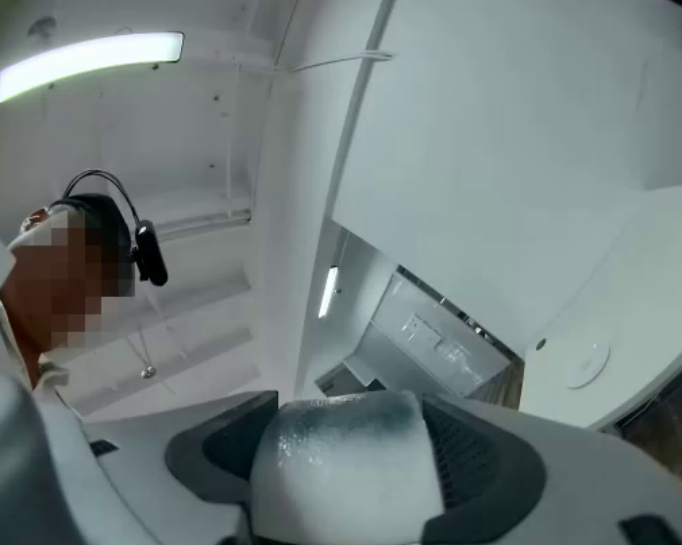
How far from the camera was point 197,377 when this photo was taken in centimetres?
333.0

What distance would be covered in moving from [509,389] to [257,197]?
13.308ft

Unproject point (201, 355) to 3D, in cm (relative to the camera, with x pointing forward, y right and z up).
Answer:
(326.1, -266.6, -151.3)

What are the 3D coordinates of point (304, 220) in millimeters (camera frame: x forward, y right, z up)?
(1686, -304, 437)

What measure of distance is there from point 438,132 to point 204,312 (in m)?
3.57

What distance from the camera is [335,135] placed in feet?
4.02

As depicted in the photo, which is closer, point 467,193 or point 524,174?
point 524,174

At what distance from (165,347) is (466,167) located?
4.19 m

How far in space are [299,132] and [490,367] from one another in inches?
169.71

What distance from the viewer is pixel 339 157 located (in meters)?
1.28

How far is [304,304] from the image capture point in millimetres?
2069

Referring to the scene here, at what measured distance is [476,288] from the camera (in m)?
0.92

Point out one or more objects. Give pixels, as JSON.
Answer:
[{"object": "frosted whitish block", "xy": [343, 479]}]

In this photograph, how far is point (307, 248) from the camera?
1.76m

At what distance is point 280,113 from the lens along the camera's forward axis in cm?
155.1

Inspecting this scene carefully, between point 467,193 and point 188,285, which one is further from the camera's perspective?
point 188,285

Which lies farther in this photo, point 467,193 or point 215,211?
point 215,211

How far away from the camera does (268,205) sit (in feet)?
6.76
